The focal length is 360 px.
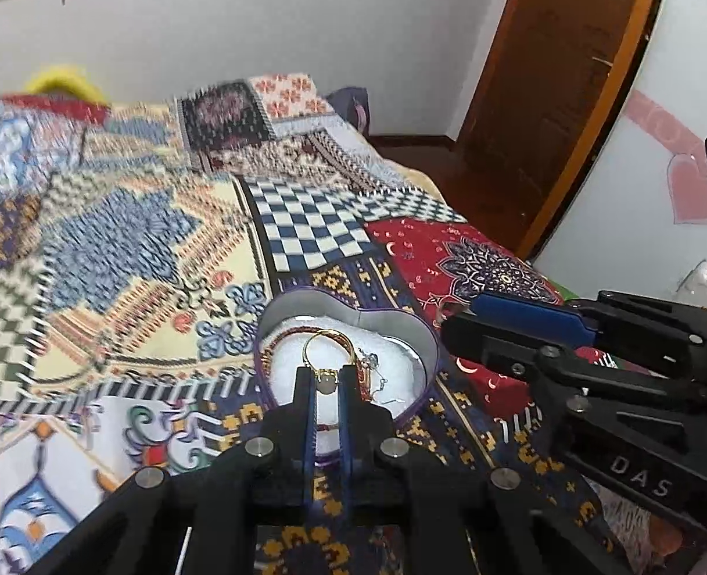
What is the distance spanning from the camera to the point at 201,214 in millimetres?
257

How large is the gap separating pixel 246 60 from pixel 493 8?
4.679 feet

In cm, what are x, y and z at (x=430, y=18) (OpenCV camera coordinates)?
(40.6, -131.7, 136.2)

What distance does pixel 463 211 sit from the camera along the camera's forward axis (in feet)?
5.374

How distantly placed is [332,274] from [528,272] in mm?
194

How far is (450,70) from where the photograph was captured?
5.564 feet

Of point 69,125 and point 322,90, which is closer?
point 69,125

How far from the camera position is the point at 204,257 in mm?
237

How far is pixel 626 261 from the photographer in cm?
86.2

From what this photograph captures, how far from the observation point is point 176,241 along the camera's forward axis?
0.237 meters

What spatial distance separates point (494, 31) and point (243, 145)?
1.839m

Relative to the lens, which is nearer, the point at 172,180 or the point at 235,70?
the point at 172,180

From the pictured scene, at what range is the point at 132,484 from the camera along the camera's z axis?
5.7 cm

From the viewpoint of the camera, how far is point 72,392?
144mm

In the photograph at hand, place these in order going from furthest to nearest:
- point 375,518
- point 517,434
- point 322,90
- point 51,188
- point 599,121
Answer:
point 322,90 > point 599,121 > point 51,188 > point 517,434 > point 375,518

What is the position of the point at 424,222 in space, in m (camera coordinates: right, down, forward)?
(0.069, -0.062, 0.338)

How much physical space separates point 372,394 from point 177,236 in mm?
178

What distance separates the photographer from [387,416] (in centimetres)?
9.6

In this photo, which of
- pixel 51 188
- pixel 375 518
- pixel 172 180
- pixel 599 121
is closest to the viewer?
pixel 375 518

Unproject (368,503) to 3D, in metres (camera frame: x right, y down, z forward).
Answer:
(0.004, 0.046, 0.066)

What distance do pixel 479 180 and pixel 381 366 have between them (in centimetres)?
197.7

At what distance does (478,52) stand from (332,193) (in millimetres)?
1967

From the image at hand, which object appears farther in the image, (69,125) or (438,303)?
(69,125)
